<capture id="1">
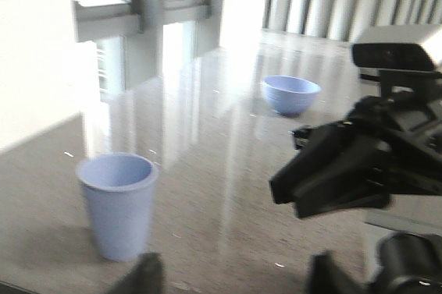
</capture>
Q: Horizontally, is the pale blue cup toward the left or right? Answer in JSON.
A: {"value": "left"}
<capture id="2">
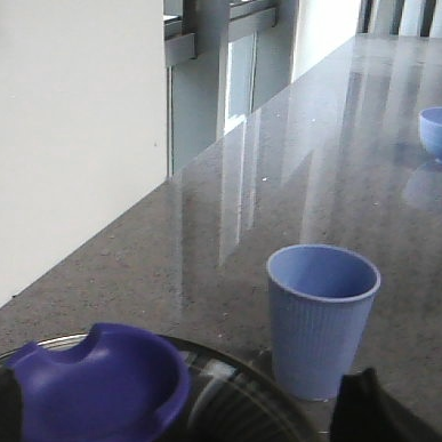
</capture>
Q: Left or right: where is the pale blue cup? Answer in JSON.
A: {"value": "right"}
